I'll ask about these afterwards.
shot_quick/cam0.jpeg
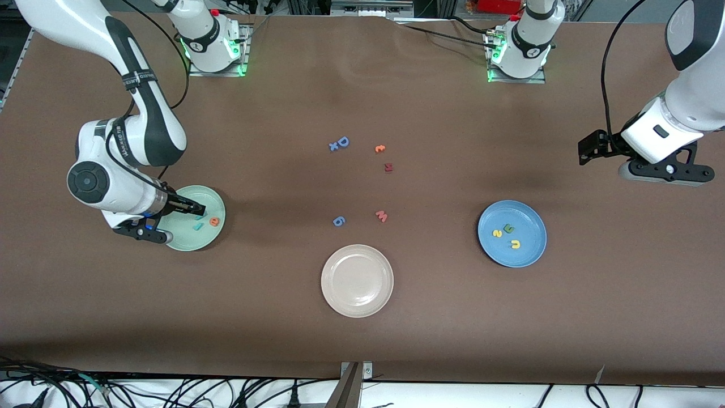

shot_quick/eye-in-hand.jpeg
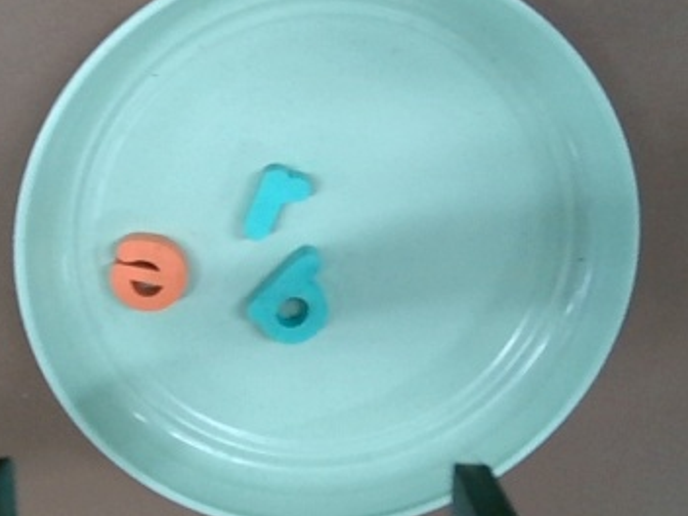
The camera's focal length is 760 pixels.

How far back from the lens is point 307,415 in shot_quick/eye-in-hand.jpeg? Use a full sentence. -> The camera is separated from point 307,415 in shot_quick/eye-in-hand.jpeg by 28 cm.
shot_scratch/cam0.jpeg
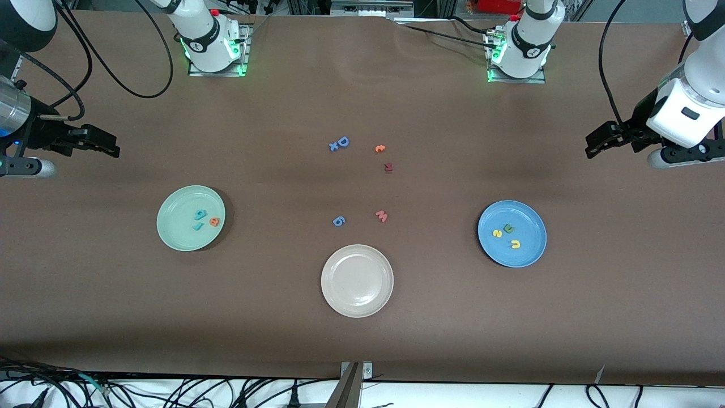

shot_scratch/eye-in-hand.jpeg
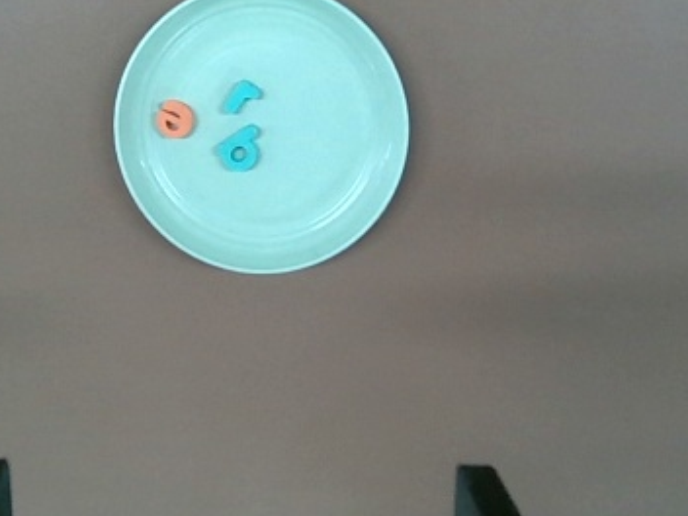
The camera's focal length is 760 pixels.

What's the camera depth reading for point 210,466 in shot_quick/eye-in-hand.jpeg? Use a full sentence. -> Relative to the camera, point 210,466 in shot_quick/eye-in-hand.jpeg sits at a depth of 27 cm.
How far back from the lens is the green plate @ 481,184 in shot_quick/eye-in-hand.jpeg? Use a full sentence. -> The green plate @ 481,184 in shot_quick/eye-in-hand.jpeg lies at roughly 26 cm from the camera.
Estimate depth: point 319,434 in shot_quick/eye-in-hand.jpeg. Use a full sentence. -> Looking through the camera, point 319,434 in shot_quick/eye-in-hand.jpeg is about 28 cm away.
